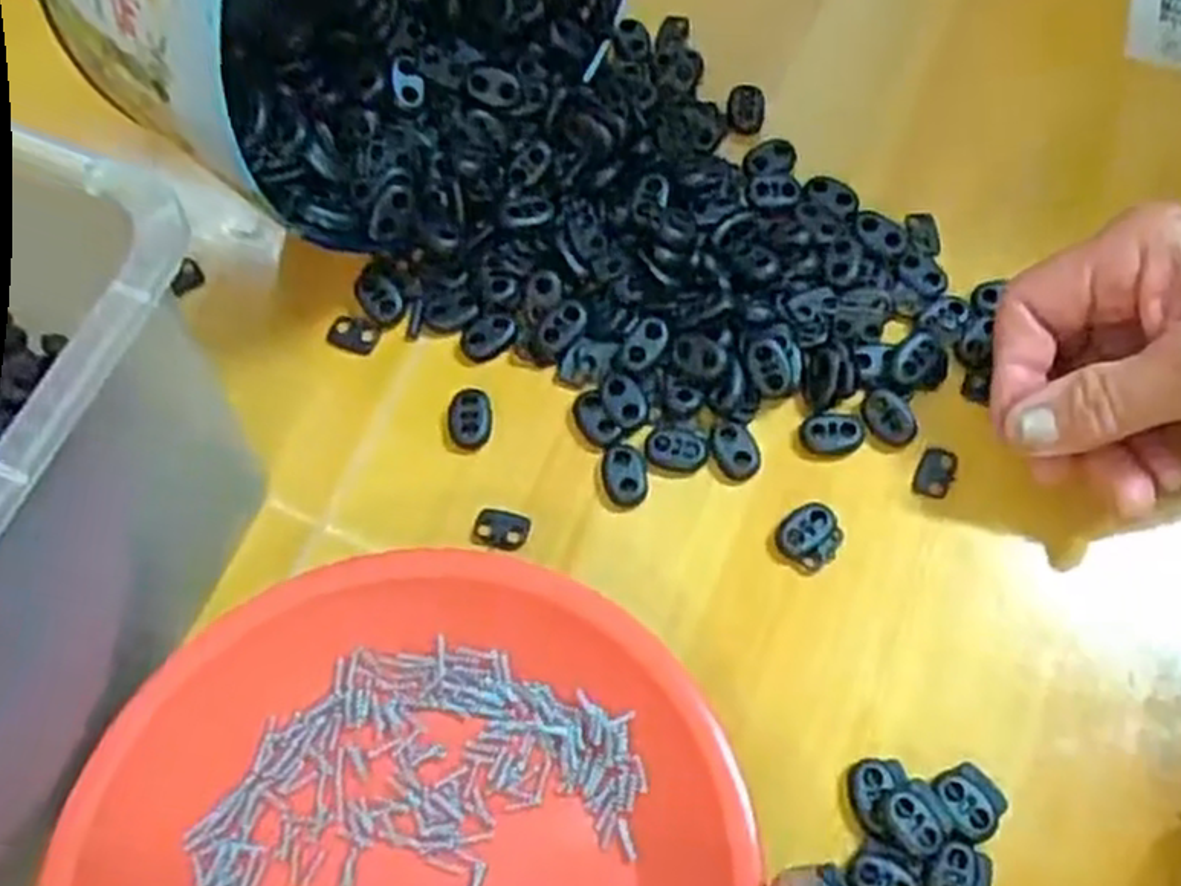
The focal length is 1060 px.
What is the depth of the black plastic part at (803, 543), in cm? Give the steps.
Endpoints: (807, 503), (807, 575)
Real size ~ 2.4 cm
Size in the image = 575 - 503 = 72 px
Distance = focal length * real size / size in the image = 1060 * 2.4 / 72 = 35.3 cm
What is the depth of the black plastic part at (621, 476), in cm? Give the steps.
Endpoints: (624, 442), (624, 511)
Real size ~ 2.3 cm
Size in the image = 511 - 442 = 69 px
Distance = focal length * real size / size in the image = 1060 * 2.3 / 69 = 35.3 cm
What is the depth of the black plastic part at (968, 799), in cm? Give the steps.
Endpoints: (954, 766), (991, 839)
Real size ~ 2.5 cm
Size in the image = sqrt((991 - 954)**2 + (839 - 766)**2) = 82 px
Distance = focal length * real size / size in the image = 1060 * 2.5 / 82 = 32.3 cm
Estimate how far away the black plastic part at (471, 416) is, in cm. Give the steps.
Endpoints: (469, 388), (469, 452)
Real size ~ 2.3 cm
Size in the image = 452 - 388 = 64 px
Distance = focal length * real size / size in the image = 1060 * 2.3 / 64 = 38.1 cm
